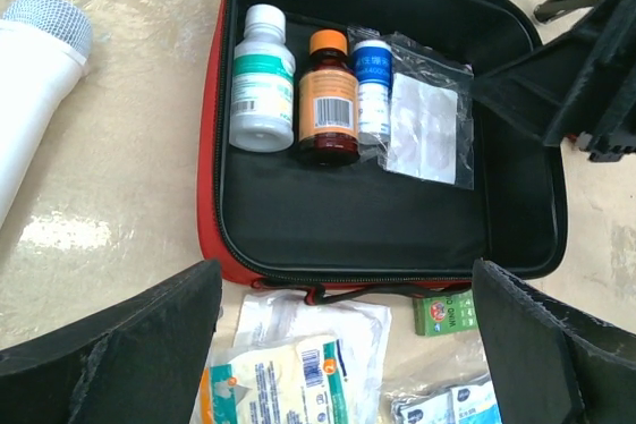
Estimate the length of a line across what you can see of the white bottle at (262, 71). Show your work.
True size ≈ 10.4 cm
Opposite edges: (260, 152), (265, 5)
Apparent size = √((265 − 260)² + (152 − 5)²) = 147 px
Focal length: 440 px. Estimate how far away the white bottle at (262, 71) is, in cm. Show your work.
Depth = focal length × true size ÷ apparent size = 440 × 10.4 ÷ 147 = 31.1 cm
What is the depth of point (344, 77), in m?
0.32
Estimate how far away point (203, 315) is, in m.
0.13
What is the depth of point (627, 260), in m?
0.48
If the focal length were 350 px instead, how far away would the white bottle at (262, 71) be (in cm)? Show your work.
Depth = focal length × true size ÷ apparent size = 350 × 10.4 ÷ 147 = 24.8 cm
